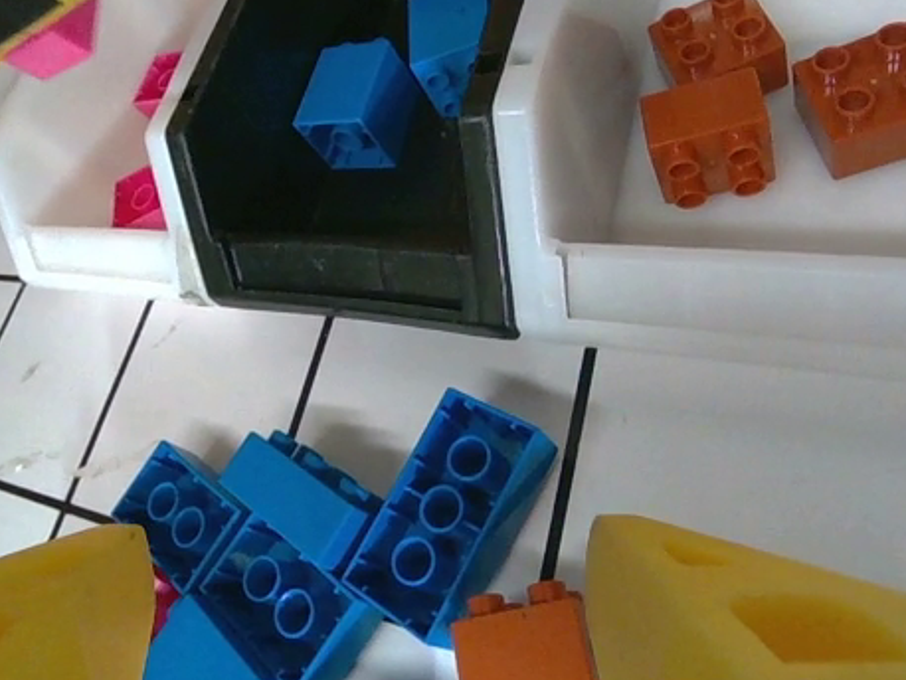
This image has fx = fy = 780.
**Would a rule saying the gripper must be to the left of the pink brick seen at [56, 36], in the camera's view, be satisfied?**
No.

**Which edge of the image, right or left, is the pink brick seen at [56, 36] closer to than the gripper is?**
Left.

